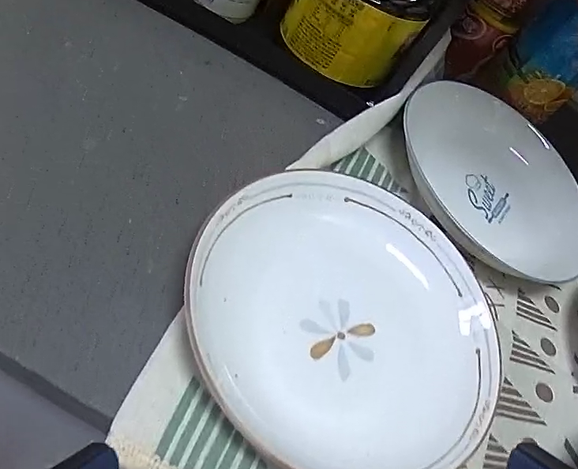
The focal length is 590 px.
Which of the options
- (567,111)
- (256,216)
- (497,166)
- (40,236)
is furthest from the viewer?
(567,111)

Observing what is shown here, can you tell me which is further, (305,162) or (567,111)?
(567,111)

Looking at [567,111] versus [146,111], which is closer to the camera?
[146,111]

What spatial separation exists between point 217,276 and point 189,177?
0.086 metres

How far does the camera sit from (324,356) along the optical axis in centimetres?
33.0

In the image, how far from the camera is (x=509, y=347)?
0.399 m

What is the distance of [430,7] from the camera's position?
0.397 metres

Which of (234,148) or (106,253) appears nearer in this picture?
(106,253)

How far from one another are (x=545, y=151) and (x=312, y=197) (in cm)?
26.9

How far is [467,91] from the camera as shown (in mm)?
496

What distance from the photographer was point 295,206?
36.3 centimetres

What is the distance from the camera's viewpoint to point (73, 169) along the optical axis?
13.42 inches

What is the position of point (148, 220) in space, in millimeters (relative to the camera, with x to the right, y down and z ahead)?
(-83, -9, 342)

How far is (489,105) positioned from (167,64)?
0.931 ft

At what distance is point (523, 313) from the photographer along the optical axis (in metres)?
0.427

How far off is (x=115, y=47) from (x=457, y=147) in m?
0.291

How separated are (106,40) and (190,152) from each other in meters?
0.122

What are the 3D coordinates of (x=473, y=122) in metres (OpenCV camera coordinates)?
(0.161, -0.102, 0.497)

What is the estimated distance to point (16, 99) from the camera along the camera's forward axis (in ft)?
1.155

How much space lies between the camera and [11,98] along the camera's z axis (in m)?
0.351

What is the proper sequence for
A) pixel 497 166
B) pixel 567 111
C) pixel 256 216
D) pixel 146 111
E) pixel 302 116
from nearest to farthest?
pixel 256 216, pixel 146 111, pixel 302 116, pixel 497 166, pixel 567 111

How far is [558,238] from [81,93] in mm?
394

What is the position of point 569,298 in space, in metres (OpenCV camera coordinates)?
(0.242, 0.051, 0.464)
